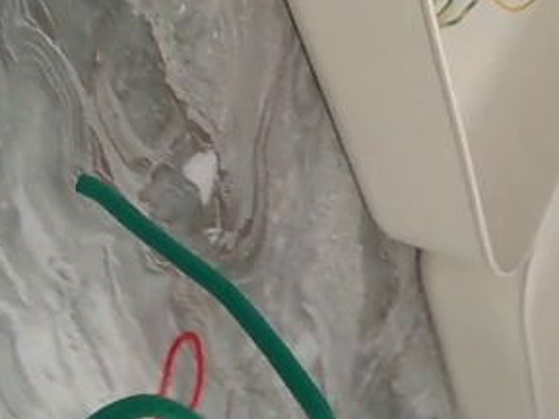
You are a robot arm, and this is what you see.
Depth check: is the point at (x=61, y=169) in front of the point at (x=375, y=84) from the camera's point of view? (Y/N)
Y
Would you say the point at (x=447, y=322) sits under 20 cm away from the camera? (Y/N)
N
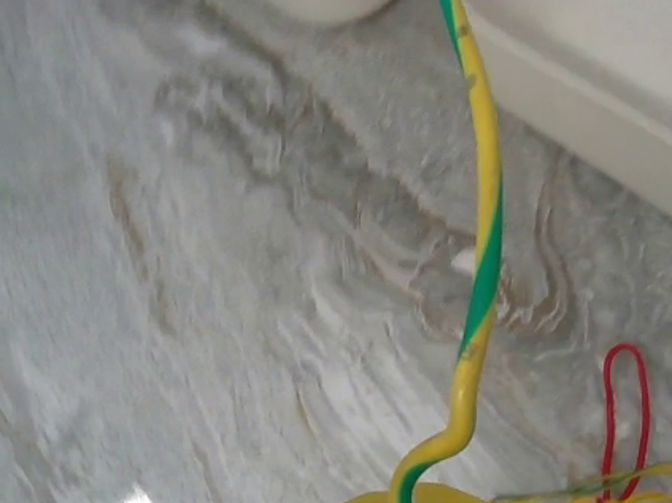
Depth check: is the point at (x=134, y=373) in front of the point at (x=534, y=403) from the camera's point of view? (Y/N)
N
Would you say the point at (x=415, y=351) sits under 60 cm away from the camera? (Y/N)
Y
